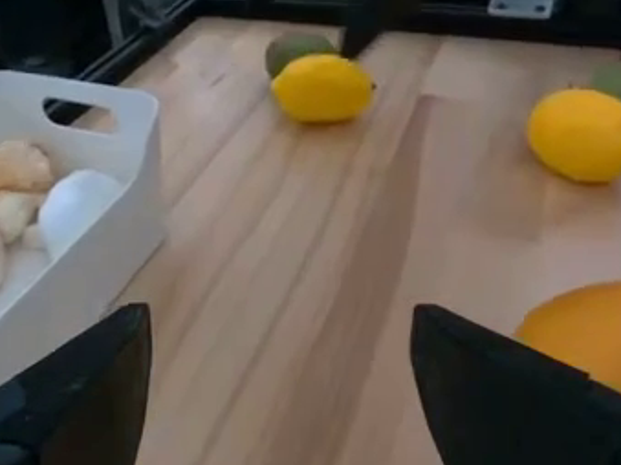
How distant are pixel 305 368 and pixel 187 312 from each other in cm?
6.8

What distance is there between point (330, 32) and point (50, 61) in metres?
1.917

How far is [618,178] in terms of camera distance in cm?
38.1

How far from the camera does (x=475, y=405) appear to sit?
0.287ft

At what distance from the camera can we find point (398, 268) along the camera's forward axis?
323mm

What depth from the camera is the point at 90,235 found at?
26.2 centimetres

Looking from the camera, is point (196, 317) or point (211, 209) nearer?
point (196, 317)

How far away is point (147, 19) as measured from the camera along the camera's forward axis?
21.60 inches

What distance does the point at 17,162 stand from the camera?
12.76 inches

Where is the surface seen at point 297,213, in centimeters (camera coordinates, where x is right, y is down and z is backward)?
(-0.9, -1.2, -36.0)

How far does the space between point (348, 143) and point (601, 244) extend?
165mm

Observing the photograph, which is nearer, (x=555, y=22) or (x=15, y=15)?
(x=555, y=22)

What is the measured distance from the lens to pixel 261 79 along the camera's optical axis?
494 mm

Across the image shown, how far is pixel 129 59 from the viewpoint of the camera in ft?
1.674

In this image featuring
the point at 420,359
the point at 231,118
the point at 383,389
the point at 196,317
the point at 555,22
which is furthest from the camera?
the point at 555,22

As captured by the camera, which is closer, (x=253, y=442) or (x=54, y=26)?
(x=253, y=442)

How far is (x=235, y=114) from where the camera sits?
1.481ft

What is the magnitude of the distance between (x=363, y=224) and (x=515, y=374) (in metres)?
0.270

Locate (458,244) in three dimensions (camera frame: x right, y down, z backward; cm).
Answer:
(8.0, 0.7, -33.7)

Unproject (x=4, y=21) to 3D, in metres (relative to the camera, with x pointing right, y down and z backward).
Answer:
(-1.116, -0.775, -2.037)

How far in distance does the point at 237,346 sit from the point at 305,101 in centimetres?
20.0

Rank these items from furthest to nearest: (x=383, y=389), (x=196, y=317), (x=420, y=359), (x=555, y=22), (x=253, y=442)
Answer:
(x=555, y=22)
(x=196, y=317)
(x=383, y=389)
(x=253, y=442)
(x=420, y=359)

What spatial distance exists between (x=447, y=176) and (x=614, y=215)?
0.093 meters
